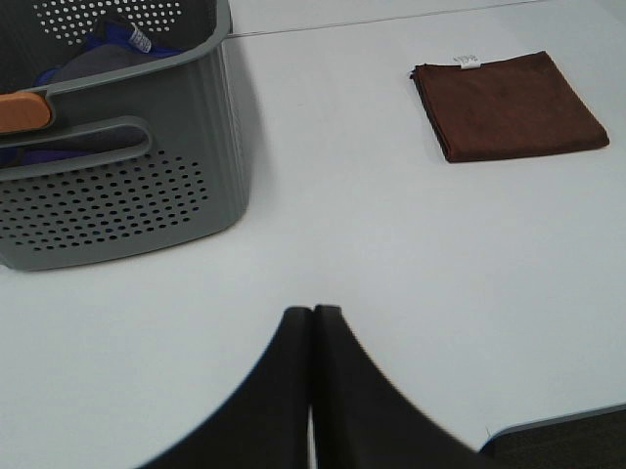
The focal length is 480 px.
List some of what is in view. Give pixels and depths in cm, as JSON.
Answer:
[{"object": "grey basket", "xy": [128, 187], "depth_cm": 37.6}, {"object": "folded towel", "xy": [509, 106], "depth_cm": 54.1}]

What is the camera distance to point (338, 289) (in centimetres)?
41.3

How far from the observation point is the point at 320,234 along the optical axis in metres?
0.454

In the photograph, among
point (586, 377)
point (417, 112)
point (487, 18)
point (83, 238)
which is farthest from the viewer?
point (487, 18)

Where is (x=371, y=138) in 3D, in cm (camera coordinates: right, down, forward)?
(6.7, -8.3, 53.6)

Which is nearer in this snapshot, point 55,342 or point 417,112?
point 55,342

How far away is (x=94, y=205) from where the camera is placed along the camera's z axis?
1.260 ft

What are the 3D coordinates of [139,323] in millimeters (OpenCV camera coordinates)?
(-142, 92, 402)

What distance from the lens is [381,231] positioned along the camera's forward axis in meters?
0.452

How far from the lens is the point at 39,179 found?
1.152ft

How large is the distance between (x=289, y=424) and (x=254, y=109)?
53.0 cm

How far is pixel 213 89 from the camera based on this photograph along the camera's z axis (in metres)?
0.340

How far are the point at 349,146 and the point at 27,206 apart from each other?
0.310 metres

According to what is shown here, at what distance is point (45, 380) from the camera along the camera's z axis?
1.231 ft

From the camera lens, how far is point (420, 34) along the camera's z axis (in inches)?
25.99

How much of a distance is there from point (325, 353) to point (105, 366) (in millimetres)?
342

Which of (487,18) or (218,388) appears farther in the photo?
(487,18)

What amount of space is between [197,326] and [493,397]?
23.2 centimetres
